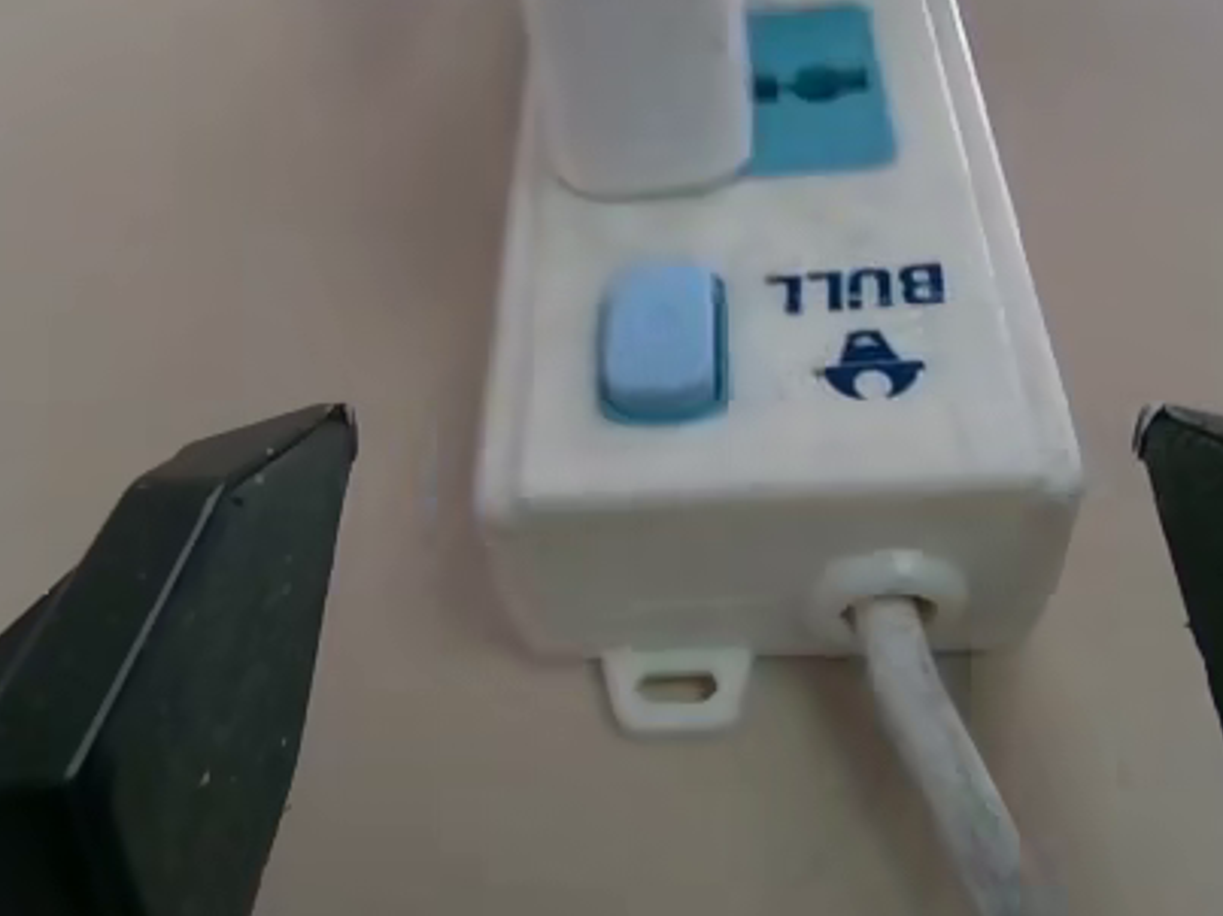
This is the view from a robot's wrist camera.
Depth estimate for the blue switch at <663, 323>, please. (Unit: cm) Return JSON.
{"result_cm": 11.6}
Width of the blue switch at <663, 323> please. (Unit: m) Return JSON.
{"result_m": 0.012}
